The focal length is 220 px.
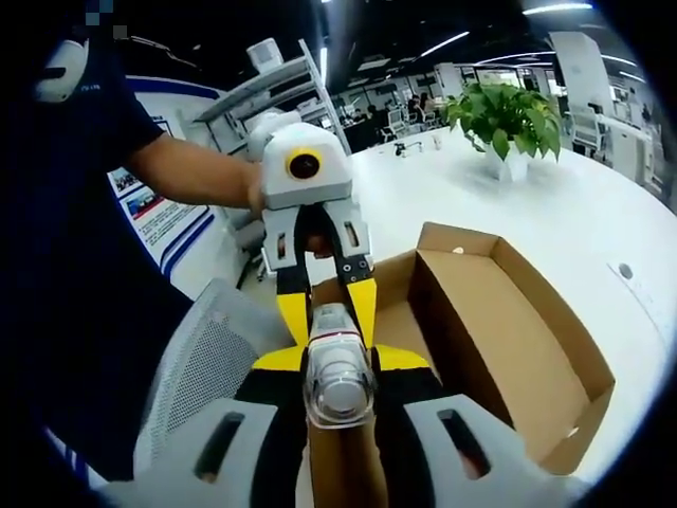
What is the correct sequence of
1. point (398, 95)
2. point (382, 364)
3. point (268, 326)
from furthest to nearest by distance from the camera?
point (398, 95) > point (268, 326) > point (382, 364)

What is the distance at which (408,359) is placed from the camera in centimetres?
8.6

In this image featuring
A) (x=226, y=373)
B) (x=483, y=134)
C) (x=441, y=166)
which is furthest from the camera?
(x=441, y=166)

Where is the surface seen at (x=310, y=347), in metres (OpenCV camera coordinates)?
(-0.015, 0.050, 0.107)

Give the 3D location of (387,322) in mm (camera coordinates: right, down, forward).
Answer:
(72, 108, 316)

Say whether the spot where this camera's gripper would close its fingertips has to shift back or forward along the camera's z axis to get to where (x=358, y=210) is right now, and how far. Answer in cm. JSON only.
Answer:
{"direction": "forward", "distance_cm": 6.1}

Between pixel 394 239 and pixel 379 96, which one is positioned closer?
pixel 394 239

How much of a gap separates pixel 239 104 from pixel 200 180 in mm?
2781

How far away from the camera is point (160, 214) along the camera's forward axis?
51.52 inches

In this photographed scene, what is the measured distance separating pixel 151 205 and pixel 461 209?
189.5 cm

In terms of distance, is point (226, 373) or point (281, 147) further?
point (226, 373)

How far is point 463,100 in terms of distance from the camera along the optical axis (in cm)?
45.2

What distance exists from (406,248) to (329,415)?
404mm

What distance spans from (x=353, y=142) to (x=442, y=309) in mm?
2949

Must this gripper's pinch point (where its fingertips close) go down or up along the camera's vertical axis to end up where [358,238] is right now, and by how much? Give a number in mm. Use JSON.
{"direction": "up", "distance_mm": 65}

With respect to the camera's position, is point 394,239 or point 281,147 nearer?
point 281,147

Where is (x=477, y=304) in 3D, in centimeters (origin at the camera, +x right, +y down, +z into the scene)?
(14.9, 5.8, 20.2)

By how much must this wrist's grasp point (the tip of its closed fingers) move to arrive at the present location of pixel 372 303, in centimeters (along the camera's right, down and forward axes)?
(1.1, -2.0, 1.9)

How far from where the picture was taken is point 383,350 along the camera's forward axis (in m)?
0.099

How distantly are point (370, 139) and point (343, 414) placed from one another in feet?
10.357

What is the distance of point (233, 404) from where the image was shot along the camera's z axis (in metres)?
0.053

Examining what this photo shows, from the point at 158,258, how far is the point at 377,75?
6.260 meters

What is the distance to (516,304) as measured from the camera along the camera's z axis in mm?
210

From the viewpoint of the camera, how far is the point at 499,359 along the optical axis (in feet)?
0.450

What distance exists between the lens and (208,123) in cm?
216.3

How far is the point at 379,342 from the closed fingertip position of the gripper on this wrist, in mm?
186

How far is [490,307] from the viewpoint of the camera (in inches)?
7.84
